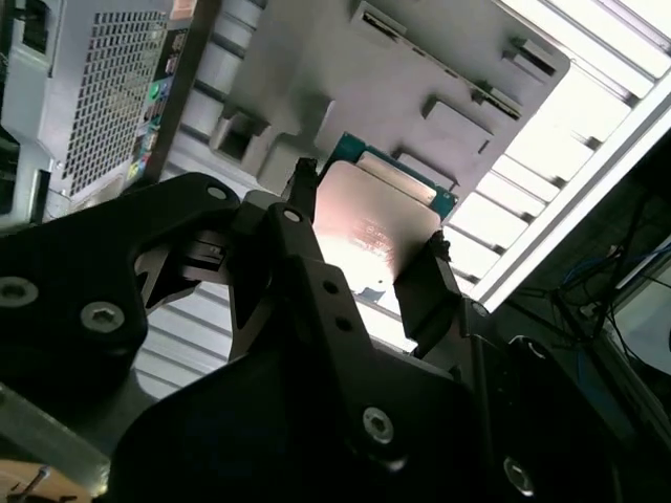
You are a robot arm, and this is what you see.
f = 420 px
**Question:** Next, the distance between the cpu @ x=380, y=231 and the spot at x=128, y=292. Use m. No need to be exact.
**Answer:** 0.09 meters

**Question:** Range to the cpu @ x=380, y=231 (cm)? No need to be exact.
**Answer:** 14 centimeters

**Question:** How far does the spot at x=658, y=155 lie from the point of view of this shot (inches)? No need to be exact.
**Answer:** 44 inches

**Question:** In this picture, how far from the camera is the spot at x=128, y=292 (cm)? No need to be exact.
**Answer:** 7 centimeters

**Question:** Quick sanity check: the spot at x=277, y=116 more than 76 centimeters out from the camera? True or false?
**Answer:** false

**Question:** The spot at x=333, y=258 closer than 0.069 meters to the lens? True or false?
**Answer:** false

